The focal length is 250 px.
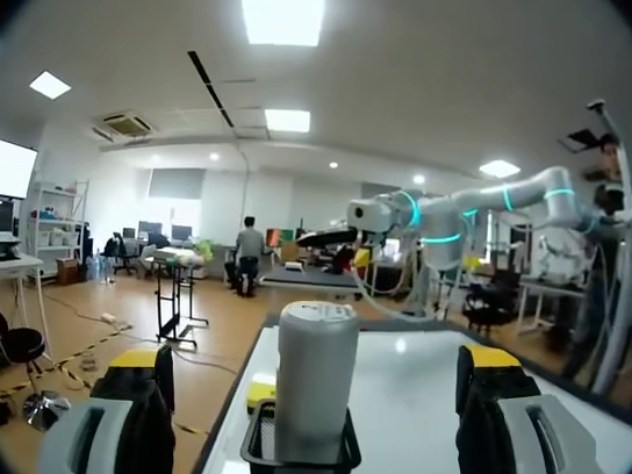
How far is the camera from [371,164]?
14.188 feet

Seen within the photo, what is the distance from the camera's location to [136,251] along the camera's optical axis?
4.116 metres

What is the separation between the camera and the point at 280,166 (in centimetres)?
478.4

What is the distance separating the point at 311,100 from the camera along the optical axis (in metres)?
2.585

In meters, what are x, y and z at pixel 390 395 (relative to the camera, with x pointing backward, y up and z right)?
(-0.331, -0.261, 0.123)

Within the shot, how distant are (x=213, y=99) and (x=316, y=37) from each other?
1617mm

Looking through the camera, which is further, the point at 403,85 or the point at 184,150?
the point at 184,150

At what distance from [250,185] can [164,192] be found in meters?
1.923

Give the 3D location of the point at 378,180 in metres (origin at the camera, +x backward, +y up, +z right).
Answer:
(-5.107, 1.222, 1.339)

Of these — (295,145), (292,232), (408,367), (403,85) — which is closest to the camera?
(408,367)

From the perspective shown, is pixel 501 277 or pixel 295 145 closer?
pixel 501 277

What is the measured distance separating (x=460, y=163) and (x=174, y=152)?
5311 mm

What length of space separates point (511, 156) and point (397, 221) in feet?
13.013

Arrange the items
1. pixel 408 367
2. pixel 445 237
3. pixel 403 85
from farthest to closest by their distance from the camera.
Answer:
pixel 403 85 → pixel 445 237 → pixel 408 367

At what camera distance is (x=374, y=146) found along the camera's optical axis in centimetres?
374.5

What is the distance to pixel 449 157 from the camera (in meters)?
3.618

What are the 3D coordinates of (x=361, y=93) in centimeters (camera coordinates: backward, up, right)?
(-233.6, 157.7, 49.7)

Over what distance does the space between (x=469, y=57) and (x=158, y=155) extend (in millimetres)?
5160

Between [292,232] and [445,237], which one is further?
[292,232]

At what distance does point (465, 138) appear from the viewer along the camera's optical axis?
2833mm

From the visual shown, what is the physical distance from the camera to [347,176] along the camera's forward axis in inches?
197.89

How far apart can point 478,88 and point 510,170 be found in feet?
8.422

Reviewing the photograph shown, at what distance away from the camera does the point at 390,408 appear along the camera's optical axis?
0.961ft
